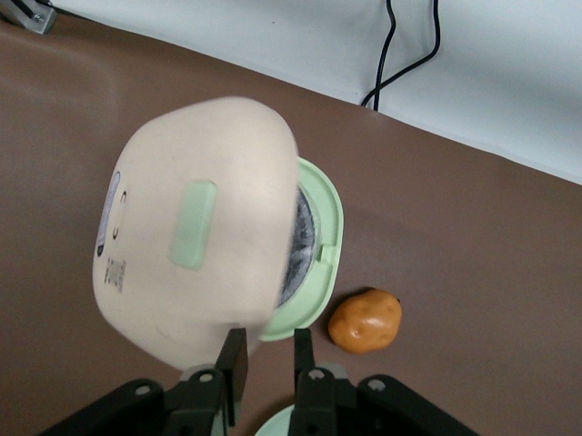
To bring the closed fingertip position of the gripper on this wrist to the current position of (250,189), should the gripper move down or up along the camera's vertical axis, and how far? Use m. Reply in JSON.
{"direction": "up", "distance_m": 0.066}

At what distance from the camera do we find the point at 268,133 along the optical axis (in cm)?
16.6

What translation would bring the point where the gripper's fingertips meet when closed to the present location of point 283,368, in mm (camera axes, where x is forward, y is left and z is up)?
(275, 5, -132)

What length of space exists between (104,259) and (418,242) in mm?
372

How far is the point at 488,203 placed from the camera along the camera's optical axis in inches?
18.18

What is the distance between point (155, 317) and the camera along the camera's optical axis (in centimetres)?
16.9

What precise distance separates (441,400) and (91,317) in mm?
447

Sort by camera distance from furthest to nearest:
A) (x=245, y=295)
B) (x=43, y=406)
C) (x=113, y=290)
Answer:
(x=43, y=406)
(x=113, y=290)
(x=245, y=295)

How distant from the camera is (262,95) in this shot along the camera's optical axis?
0.438m

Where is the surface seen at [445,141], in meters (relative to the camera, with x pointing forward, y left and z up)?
(0.460, -0.198, 0.102)

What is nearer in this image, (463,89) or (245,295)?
(245,295)

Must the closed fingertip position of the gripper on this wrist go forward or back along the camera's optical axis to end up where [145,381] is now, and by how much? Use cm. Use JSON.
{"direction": "back", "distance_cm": 5.0}

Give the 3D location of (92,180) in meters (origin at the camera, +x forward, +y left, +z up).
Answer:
(0.437, 0.255, 0.048)

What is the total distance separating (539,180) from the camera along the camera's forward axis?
0.467 meters

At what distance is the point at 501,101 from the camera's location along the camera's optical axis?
467 millimetres

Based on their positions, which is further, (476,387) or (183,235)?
(476,387)

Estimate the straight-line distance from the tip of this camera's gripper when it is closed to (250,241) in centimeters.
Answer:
4.4

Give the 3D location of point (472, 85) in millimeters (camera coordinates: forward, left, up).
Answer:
(464, -237, 178)

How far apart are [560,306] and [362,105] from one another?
37.5cm

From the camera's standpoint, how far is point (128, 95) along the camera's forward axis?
425 mm

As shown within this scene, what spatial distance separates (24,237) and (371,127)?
1.499ft

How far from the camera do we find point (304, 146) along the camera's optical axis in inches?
17.54

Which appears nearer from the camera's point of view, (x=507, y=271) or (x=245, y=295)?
(x=245, y=295)

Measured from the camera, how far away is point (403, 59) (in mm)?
458

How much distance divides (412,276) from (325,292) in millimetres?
214

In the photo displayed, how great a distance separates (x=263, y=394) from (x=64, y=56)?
47.8 centimetres

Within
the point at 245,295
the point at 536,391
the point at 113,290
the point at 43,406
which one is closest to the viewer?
the point at 245,295
